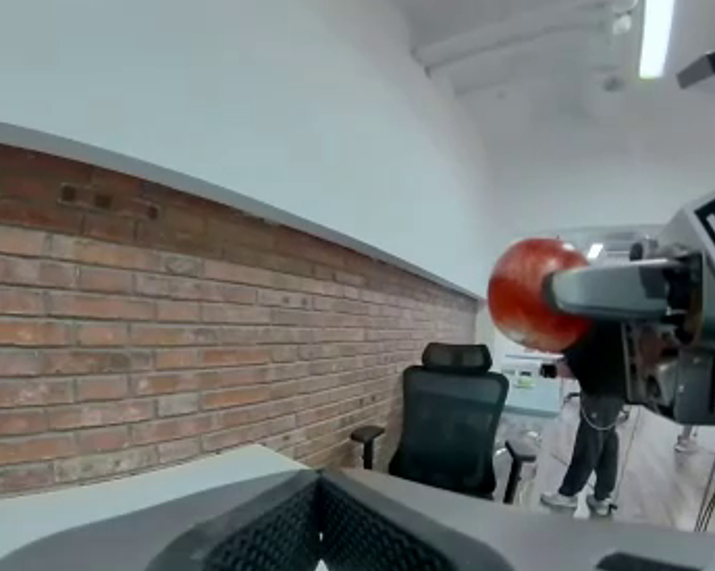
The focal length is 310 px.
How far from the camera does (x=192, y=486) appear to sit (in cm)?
52.7

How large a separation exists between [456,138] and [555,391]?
1834mm

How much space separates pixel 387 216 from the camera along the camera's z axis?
4.110ft

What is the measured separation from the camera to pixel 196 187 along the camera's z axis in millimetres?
630

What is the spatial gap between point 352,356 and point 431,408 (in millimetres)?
500

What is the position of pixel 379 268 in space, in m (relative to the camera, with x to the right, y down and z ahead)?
(0.099, -0.077, 1.437)

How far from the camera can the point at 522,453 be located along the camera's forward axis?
2.886ft

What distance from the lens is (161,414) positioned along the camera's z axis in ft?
1.954

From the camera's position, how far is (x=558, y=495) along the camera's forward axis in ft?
5.382

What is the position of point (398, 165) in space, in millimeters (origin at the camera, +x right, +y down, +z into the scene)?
(181, -528, 1361)

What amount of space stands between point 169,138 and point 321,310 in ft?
2.355

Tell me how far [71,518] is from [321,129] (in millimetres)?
1138

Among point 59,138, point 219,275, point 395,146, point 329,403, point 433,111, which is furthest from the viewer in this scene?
point 433,111

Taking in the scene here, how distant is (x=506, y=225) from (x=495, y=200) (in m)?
0.276

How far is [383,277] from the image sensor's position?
1.465 meters

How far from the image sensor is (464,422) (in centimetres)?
131.0

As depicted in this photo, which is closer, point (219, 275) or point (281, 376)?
point (219, 275)

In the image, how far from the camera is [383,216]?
1219 mm

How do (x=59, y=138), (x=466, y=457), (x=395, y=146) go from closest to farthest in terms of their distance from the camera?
(x=59, y=138) → (x=466, y=457) → (x=395, y=146)

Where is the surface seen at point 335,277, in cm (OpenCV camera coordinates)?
(-8.0, -3.2, 117.0)

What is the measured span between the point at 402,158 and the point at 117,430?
144.3 cm

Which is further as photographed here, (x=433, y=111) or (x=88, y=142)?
(x=433, y=111)

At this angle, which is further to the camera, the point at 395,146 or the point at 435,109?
the point at 435,109
